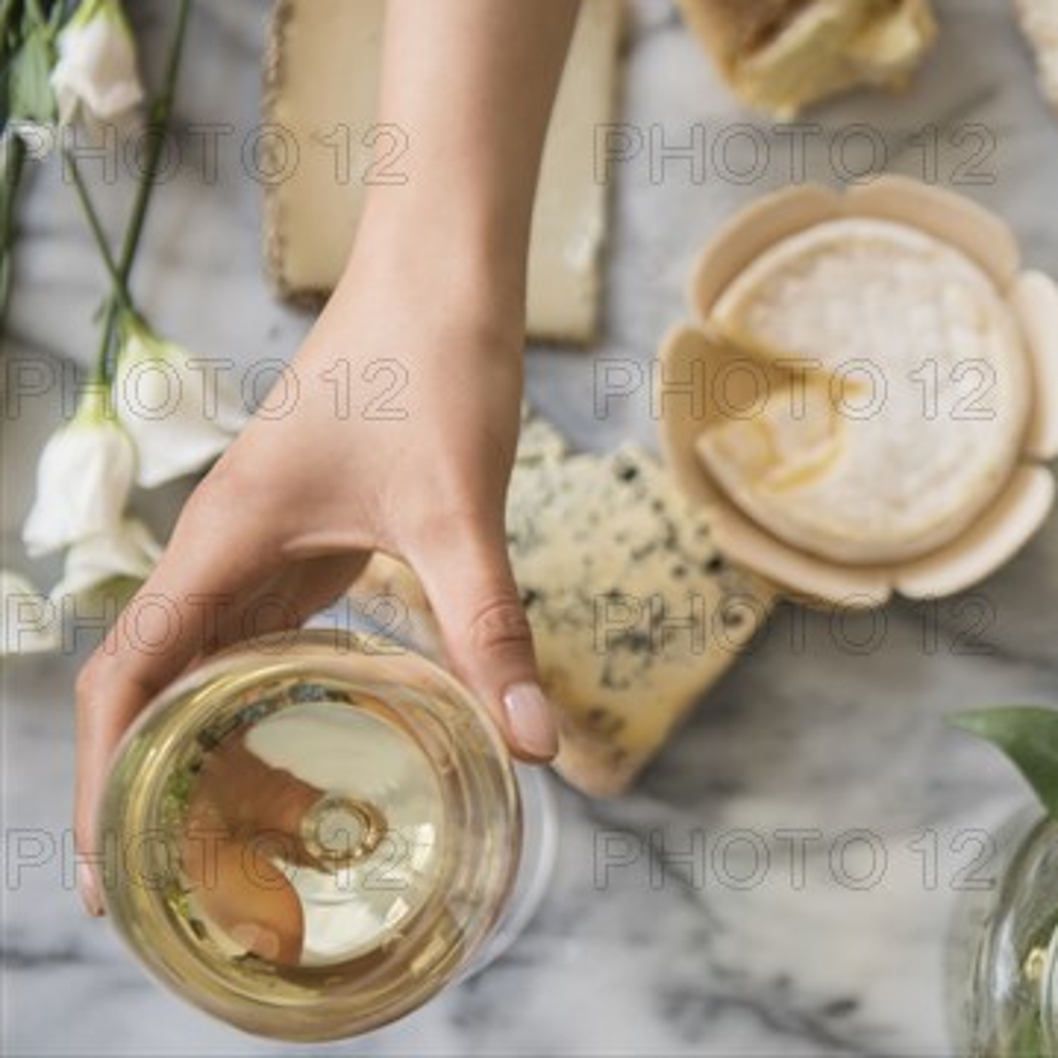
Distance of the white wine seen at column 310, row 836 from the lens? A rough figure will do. approximately 55cm
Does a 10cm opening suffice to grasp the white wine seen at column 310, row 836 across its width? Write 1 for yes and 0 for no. 1
